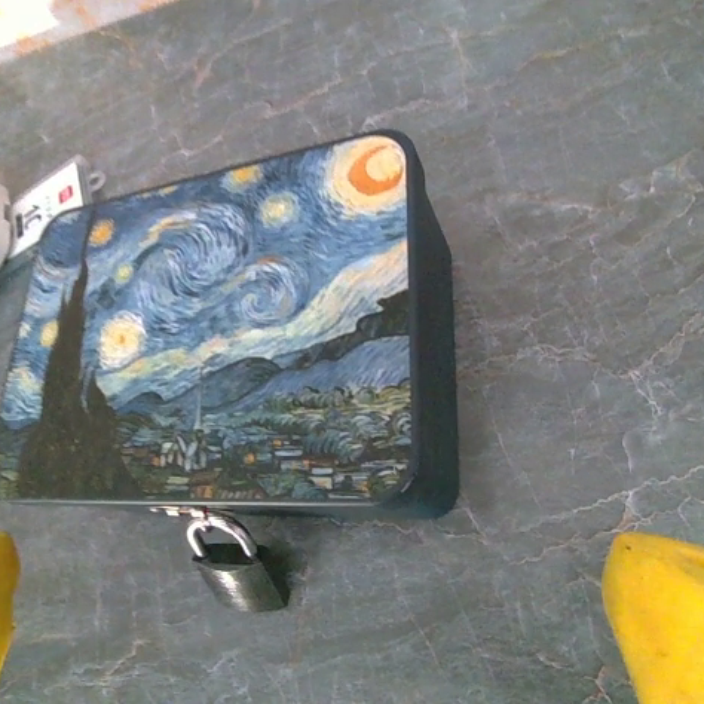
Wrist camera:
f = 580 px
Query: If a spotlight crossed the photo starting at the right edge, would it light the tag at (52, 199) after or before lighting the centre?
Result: after
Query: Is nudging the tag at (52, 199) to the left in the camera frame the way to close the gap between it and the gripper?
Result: no
